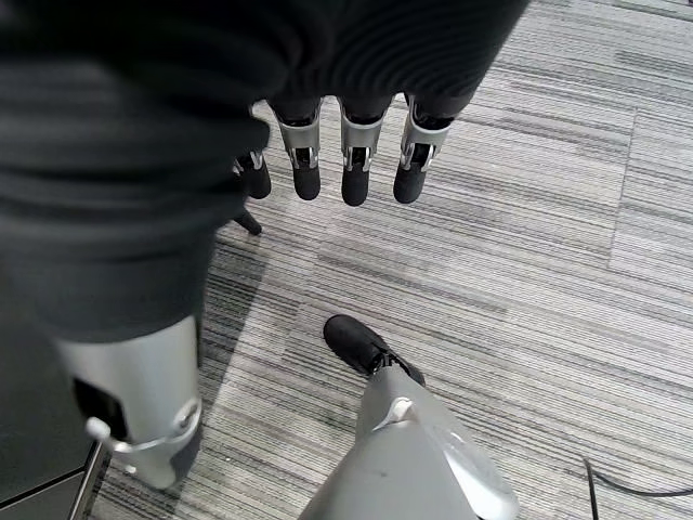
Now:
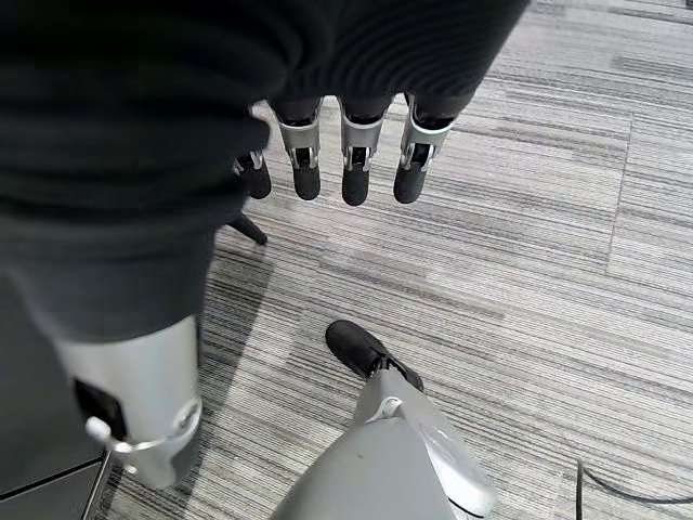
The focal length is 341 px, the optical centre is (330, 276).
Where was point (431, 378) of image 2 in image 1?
[432, 374]
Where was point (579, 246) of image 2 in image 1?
[582, 240]
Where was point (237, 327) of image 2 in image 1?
[229, 322]
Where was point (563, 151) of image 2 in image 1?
[567, 144]
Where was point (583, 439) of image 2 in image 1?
[583, 434]
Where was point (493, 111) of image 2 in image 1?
[497, 101]
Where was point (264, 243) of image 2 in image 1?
[258, 233]
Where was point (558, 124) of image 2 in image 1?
[562, 116]
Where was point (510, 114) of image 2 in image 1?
[514, 105]
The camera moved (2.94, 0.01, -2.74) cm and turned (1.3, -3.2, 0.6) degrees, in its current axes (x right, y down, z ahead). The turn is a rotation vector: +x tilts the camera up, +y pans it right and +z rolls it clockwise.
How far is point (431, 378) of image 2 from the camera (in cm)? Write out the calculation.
Match in image 1: (432, 374)
Lens distortion: small
Corrected for the turn = (432, 374) rotated by (-1.3, 3.2, -0.6) degrees = (455, 383)
Shift in x = 455 - 431 = 24 px
Pixels from centre = 455 - 330 = 125 px
Depth = (focal length · move right - pixels from centre · move ahead) / shift = (341 · 2.94 - 125 · (-2.74)) / 24 = (1002.54 - (-342.5)) / 24 = 1345.04 / 24 = 56.0 cm
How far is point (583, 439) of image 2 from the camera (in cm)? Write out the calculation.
Match in image 1: (583, 434)
Lens distortion: small
Corrected for the turn = (583, 434) rotated by (-1.3, 3.2, -0.6) degrees = (619, 448)
Shift in x = 619 - 583 = 36 px
Pixels from centre = 619 - 330 = 289 px
Depth = (focal length · move right - pixels from centre · move ahead) / shift = (341 · 2.94 - 289 · (-2.74)) / 36 = (1002.54 - (-791.86)) / 36 = 1794.4 / 36 = 49.8 cm
